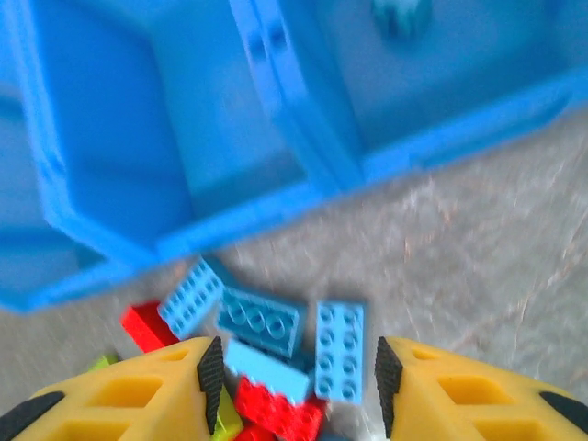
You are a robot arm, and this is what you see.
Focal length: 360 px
Need to know: does aligning with the blue bin located at (193, 123) require a leftward move of the jaws?
A. No
B. Yes
B. Yes
Need to know: does aligning with the red lego located at (141, 322) require a leftward move of the jaws?
A. Yes
B. No
A. Yes
Need to know: does aligning with the yellow-green brick located at (230, 424) require a leftward move of the jaws?
A. No
B. Yes
B. Yes
From the fingertips, how far forward (along the gripper axis) is the yellow-green brick located at (230, 424)?
A. 0.016 m
B. 0.052 m
C. 0.029 m
D. 0.096 m
D. 0.096 m
Along the approach axis, how far is the blue bin located at (193, 123) ahead of the jaws?
A. 0.083 m
B. 0.142 m
C. 0.422 m
D. 0.245 m
D. 0.245 m
From the fingertips, how far forward (along the gripper axis) is the red lego located at (141, 322)?
A. 0.304 m
B. 0.154 m
B. 0.154 m
